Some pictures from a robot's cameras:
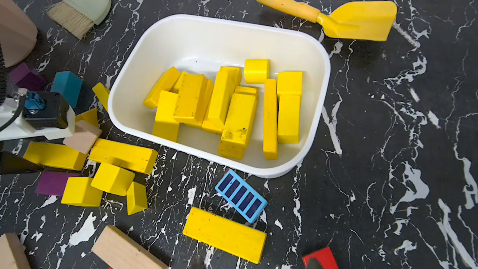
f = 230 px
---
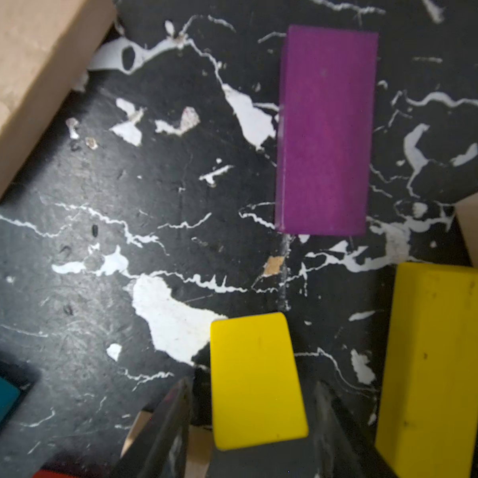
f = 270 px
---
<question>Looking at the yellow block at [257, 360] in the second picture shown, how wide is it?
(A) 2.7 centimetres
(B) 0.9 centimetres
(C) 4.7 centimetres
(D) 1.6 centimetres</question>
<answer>(A) 2.7 centimetres</answer>
